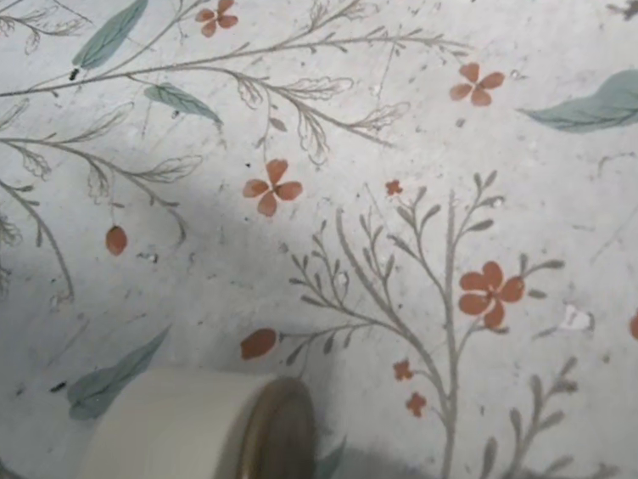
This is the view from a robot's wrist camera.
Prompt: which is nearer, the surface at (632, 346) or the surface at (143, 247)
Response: the surface at (632, 346)

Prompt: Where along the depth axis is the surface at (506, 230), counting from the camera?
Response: about 11.7 cm

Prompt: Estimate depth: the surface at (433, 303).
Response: about 11.7 cm

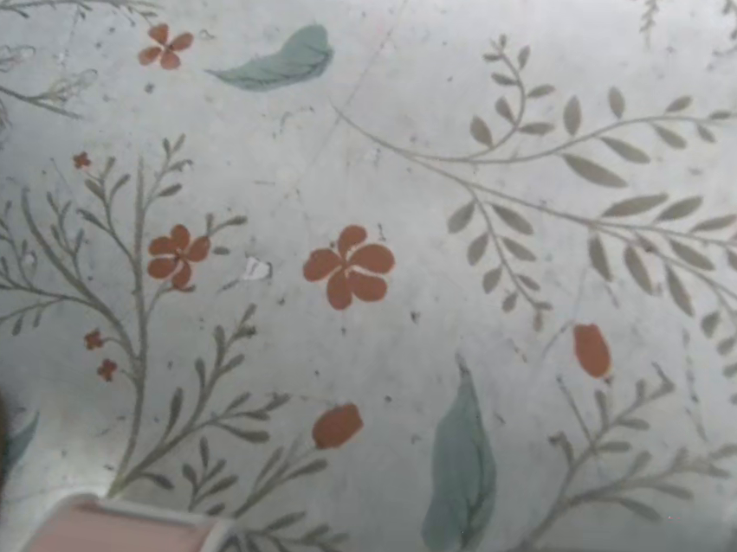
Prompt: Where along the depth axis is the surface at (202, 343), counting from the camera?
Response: about 11.4 cm

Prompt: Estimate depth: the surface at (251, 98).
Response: about 13.1 cm

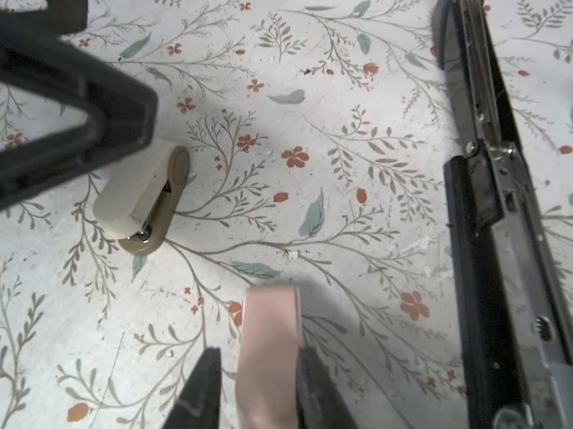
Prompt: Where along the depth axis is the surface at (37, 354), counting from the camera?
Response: about 16.3 cm

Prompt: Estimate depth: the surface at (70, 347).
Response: about 16.4 cm

